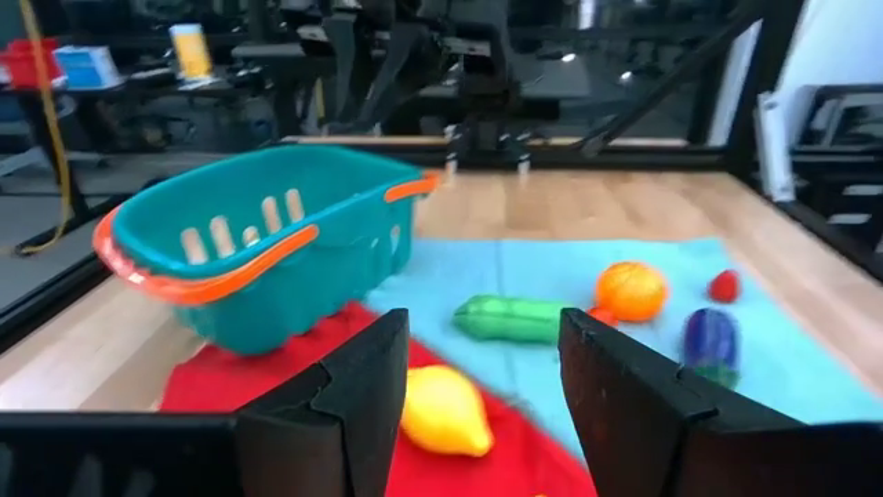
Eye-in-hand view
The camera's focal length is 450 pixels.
**Does the lemon near x=439, y=410 appear on the left or right relative to the tool tip? Reply in plain English.**
With respect to the fingers, the lemon near x=439, y=410 is located on the left.

**How much more must the gripper move forward for its fingers to be level with the lemon near x=439, y=410? Reply in plain English.**
The approach-axis offset between the TCP and the lemon near x=439, y=410 is 97mm.

**In the picture from the camera on the wrist, what's the up/down difference between the lemon near x=439, y=410 and the gripper's direction line? Reply in plain English.**
For the arm to point straight at the lemon near x=439, y=410, its up/down shift in the gripper's own frame is 103mm down.

